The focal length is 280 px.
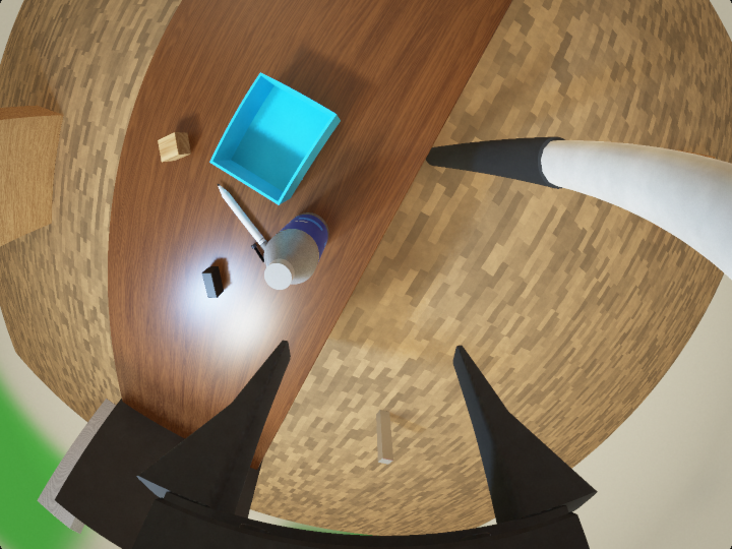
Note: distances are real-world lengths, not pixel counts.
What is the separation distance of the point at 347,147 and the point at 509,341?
1.69m

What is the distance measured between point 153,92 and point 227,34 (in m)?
0.17

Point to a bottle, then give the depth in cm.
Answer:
[295, 251], 30.6 cm

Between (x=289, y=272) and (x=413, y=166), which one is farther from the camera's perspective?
(x=413, y=166)

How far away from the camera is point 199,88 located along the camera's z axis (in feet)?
1.11

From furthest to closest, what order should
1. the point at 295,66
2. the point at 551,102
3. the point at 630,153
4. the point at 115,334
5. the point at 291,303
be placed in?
the point at 551,102, the point at 115,334, the point at 291,303, the point at 295,66, the point at 630,153

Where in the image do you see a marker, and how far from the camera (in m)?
(243, 217), 0.418 m

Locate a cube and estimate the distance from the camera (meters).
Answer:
[174, 146], 0.342 meters

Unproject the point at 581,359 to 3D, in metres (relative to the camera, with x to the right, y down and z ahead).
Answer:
(1.723, 0.680, 1.746)

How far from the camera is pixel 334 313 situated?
500 millimetres

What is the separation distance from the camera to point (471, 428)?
2.00 m

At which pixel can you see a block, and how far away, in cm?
(212,282), 44.2 cm

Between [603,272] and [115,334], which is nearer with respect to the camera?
[115,334]

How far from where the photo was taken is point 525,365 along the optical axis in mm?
1730

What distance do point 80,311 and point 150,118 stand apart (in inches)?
99.65

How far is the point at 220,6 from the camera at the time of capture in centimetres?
27.7

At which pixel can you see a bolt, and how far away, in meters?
(257,251), 0.446 meters

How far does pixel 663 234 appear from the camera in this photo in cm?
132.2

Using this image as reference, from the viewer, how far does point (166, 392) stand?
0.61 meters

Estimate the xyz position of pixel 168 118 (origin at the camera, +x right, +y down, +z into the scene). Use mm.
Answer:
(-341, -269, 354)

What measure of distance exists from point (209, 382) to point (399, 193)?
0.60 m

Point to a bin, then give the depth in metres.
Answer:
[273,138], 0.379 metres

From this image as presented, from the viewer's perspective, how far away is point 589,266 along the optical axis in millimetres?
1432
